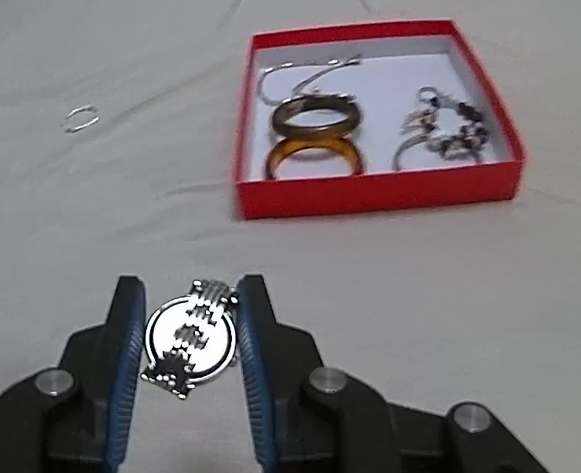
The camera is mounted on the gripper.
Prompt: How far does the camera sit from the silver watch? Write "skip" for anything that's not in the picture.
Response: approximately 12.2 centimeters

